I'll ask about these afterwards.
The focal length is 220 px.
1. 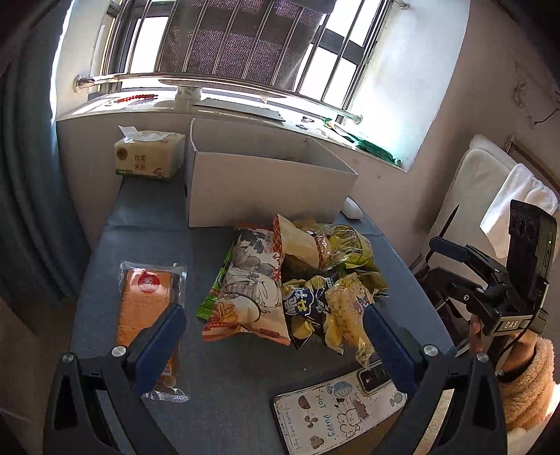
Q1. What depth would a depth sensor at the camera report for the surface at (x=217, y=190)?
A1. 27.7cm

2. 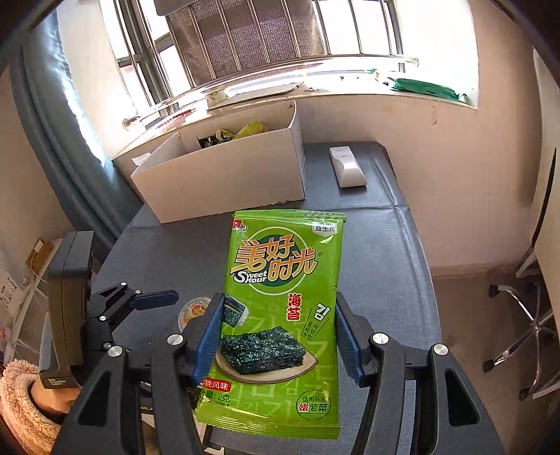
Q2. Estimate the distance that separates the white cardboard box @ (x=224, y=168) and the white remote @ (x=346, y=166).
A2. 19.4cm

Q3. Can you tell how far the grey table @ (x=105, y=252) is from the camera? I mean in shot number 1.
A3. 21.9cm

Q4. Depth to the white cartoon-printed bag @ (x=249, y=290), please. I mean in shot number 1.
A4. 18.9cm

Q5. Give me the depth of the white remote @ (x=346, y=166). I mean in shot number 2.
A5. 32.5cm

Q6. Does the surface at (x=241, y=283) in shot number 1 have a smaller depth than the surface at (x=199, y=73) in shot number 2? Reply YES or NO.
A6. YES

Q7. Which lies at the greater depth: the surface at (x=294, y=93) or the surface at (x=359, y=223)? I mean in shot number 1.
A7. the surface at (x=294, y=93)

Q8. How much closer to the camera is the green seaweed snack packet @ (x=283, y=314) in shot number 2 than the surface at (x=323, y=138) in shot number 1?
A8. 44.5cm

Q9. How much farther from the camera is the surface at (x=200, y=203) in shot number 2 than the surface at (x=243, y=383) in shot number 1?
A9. 17.3cm

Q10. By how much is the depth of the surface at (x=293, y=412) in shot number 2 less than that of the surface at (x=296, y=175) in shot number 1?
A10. 22.9cm

